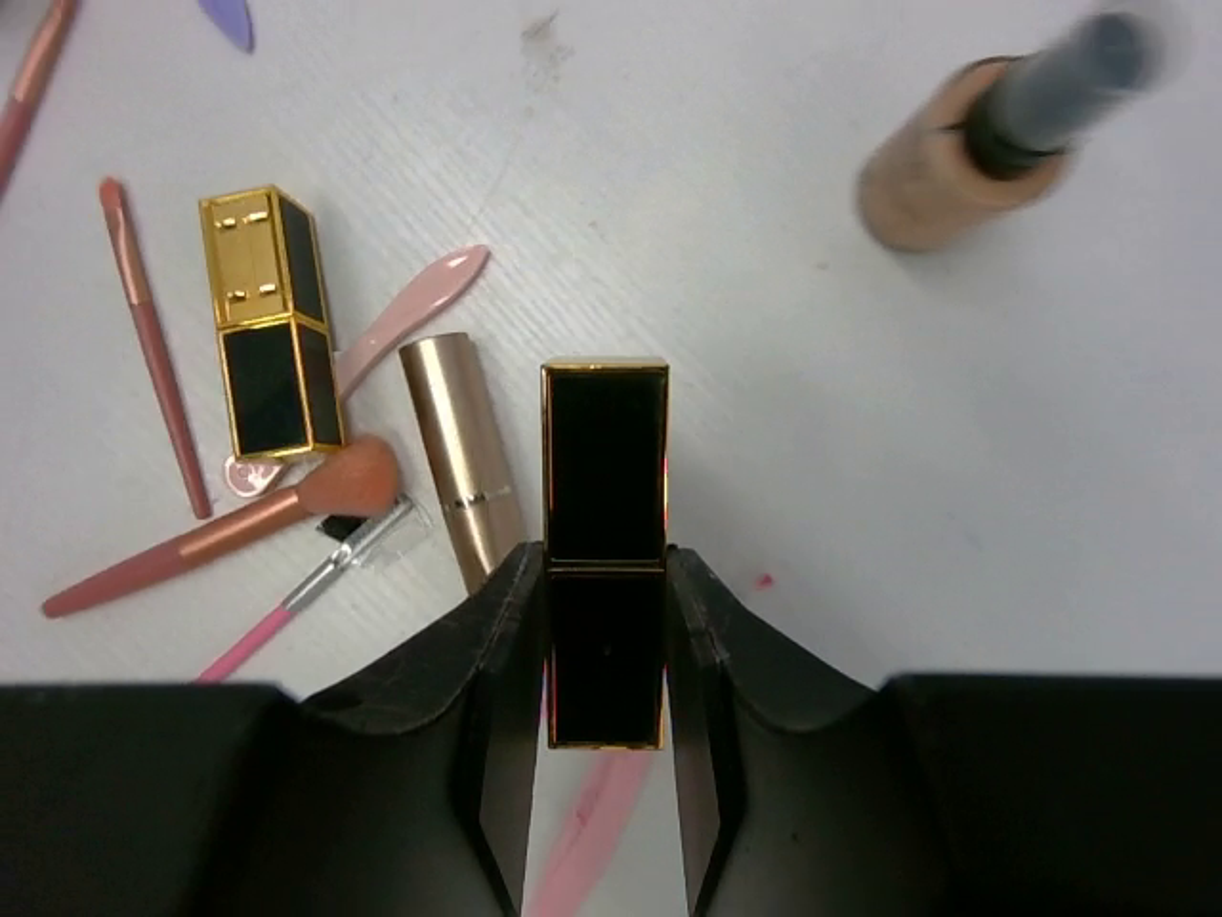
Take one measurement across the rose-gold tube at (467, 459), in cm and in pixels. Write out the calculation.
Actual span ≈ 2.2 cm
Endpoints: (430, 470), (504, 450)
Span in the image = √((504 - 430)² + (470 - 450)²) = 77 px
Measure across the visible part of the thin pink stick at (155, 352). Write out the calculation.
Actual span ≈ 10.6 cm
Endpoints: (108, 178), (200, 519)
Span in the image = √((200 - 108)² + (519 - 178)²) = 353 px
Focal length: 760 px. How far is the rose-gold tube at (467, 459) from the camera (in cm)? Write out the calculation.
Depth = focal length × actual span / span in the image = 760 × 2.2 / 77 = 21.7 cm
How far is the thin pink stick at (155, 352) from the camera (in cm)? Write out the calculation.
Depth = focal length × actual span / span in the image = 760 × 10.6 / 353 = 22.8 cm
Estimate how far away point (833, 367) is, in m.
0.231
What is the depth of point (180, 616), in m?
0.232
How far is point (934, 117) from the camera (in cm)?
17.8
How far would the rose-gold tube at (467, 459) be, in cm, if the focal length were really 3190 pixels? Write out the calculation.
Depth = focal length × actual span / span in the image = 3190 × 2.2 / 77 = 91.1 cm
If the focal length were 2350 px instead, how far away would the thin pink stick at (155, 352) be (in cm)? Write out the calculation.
Depth = focal length × actual span / span in the image = 2350 × 10.6 / 353 = 70.6 cm
